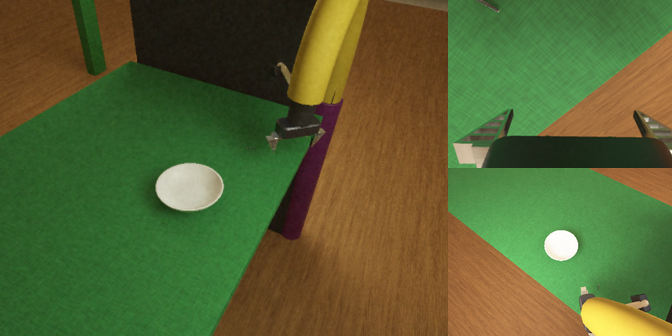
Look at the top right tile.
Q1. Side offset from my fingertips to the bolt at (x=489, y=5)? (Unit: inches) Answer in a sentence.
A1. Taken left-right from the claw, the bolt at (x=489, y=5) is located 2.6 in left.

